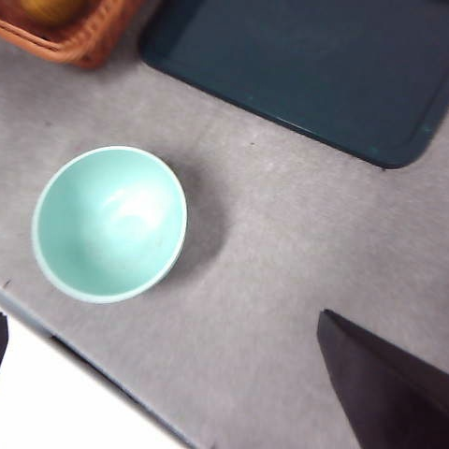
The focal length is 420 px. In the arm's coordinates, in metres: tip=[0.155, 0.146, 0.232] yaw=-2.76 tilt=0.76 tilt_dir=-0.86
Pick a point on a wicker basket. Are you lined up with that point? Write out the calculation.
Wicker basket: pixel (83, 44)
Going straight down, the gripper lands at: (242, 354)
Gap right in the picture ≈ -0.111 m
Gap up in the picture ≈ 0.243 m
Picture right, in the arm's axes = (cos(yaw), sin(yaw)) = (cos(-2.76), sin(-2.76)) = (-0.928, -0.372)
Picture up, in the arm's axes = (-sin(yaw), cos(yaw)) = (0.372, -0.928)
Move = gap right × picture right + gap up × picture up = -0.111 × (-0.928, -0.372) + 0.243 × (0.372, -0.928) = (0.193, -0.184) m
Goal = tip + move = (0.155, 0.146) + (0.193, -0.184) = (0.348, -0.038) m
Length of the move = √(0.193² + (-0.184)²) = 0.267 m
Lined up (within 0.02 m)? 0.267 ≥ 0.02, so no
